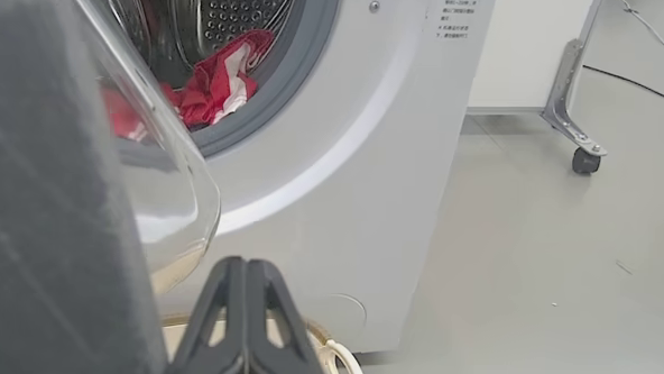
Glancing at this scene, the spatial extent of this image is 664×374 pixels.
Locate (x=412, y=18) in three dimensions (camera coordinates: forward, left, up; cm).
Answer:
(43.0, -5.8, 12.6)

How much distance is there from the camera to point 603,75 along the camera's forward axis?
5.764 ft

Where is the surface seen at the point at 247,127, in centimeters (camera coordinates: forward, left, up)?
(46.2, 7.2, 5.0)

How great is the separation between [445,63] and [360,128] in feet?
0.272

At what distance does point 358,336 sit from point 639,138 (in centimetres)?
113.9

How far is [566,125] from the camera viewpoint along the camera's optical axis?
125.0cm

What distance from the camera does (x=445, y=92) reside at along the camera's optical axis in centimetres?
46.1

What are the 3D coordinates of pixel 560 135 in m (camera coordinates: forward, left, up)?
(1.391, -0.535, 0.120)

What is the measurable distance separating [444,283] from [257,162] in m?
0.494

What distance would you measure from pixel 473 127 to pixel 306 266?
909 mm

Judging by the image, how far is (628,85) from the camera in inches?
67.97

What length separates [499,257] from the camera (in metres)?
0.950

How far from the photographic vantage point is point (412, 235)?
532 millimetres

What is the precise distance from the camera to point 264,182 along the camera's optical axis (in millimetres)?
480

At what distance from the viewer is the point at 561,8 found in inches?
43.65

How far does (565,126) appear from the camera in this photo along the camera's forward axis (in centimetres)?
124.7
